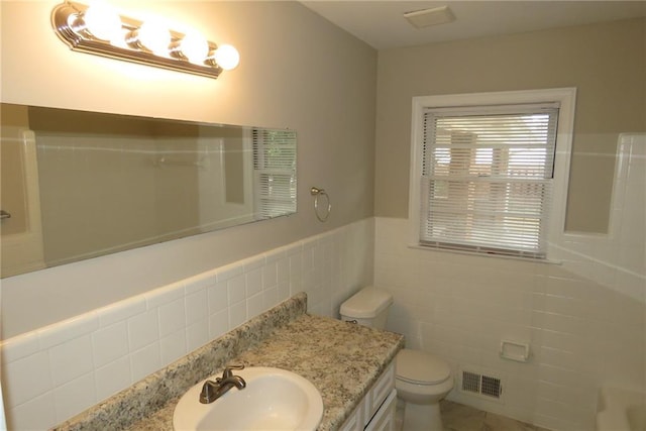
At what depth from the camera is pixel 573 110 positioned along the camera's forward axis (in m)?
2.36

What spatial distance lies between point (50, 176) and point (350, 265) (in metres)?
1.90

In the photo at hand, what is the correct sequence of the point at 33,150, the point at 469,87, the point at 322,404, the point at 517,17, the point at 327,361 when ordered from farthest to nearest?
the point at 469,87 > the point at 517,17 > the point at 327,361 > the point at 322,404 > the point at 33,150

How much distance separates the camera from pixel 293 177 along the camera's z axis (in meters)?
2.02

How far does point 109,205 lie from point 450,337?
95.4 inches

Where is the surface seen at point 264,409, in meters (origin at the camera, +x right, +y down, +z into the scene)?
(-0.21, 0.71, 1.51)

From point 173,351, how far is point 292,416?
48cm

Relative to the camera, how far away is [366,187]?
2871 mm

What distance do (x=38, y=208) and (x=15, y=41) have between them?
0.40 meters

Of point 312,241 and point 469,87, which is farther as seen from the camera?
point 469,87

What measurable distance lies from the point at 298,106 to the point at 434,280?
63.3 inches

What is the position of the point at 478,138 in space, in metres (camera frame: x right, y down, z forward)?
(1.01, -0.50, 2.66)

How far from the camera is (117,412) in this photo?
1206 millimetres

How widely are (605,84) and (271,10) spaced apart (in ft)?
6.17

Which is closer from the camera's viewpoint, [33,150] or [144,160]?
[33,150]

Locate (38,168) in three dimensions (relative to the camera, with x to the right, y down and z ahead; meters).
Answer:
(-0.73, -0.12, 1.06)

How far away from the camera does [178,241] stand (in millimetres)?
1433

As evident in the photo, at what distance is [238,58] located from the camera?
1483mm

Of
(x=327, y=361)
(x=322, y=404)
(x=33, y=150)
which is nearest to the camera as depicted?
(x=33, y=150)

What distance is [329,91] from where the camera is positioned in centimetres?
229

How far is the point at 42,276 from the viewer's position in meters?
1.04

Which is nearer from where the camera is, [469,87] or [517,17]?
[517,17]

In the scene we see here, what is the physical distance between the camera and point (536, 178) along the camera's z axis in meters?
2.53
